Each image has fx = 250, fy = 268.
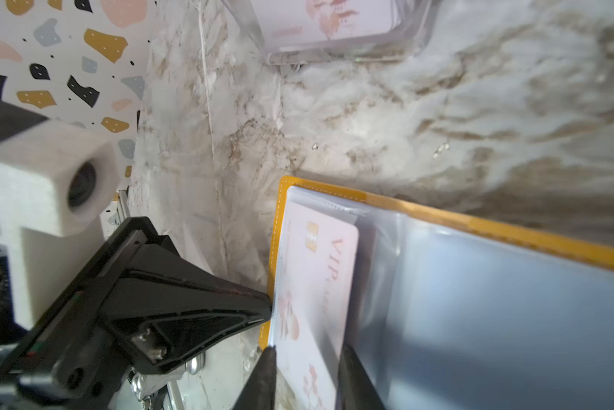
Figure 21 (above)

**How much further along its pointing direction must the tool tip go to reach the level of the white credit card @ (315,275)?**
I'd say 26mm.

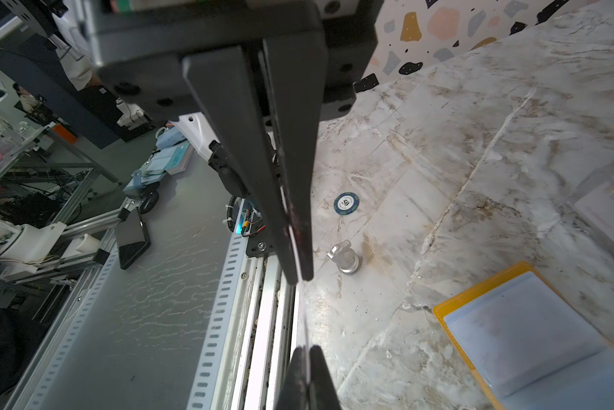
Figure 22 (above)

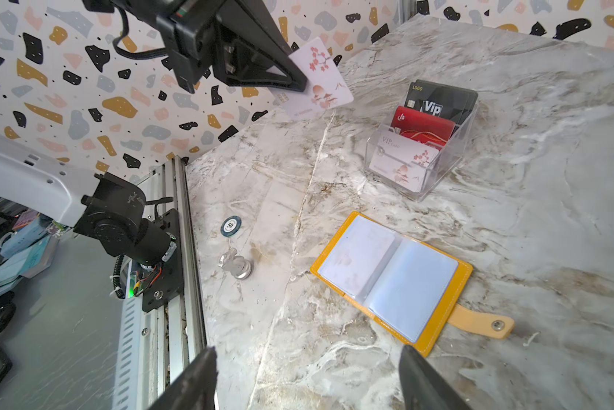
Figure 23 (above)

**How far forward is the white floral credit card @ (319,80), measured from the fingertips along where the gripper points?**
Roughly 184mm.

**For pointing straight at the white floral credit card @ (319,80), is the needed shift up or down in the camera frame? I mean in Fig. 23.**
Head up to aim at the white floral credit card @ (319,80).

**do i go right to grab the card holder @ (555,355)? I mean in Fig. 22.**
yes

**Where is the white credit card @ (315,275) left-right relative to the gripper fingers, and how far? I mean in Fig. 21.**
Something like 5mm right.

